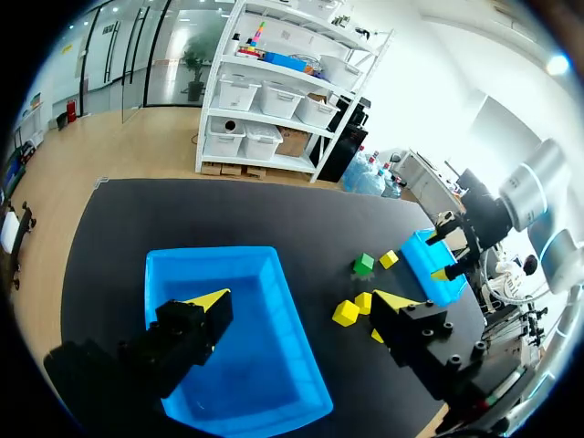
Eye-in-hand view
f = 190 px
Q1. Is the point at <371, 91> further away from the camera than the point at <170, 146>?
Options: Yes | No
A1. Yes

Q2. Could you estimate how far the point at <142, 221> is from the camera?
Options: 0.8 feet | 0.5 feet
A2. 0.8 feet

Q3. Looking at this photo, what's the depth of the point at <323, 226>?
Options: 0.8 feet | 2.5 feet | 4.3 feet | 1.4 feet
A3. 1.4 feet

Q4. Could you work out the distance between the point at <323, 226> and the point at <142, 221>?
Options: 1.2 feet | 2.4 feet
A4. 1.2 feet

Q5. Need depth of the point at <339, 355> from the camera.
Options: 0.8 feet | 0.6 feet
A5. 0.8 feet

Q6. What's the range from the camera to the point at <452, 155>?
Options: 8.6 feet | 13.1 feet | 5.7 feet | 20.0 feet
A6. 8.6 feet

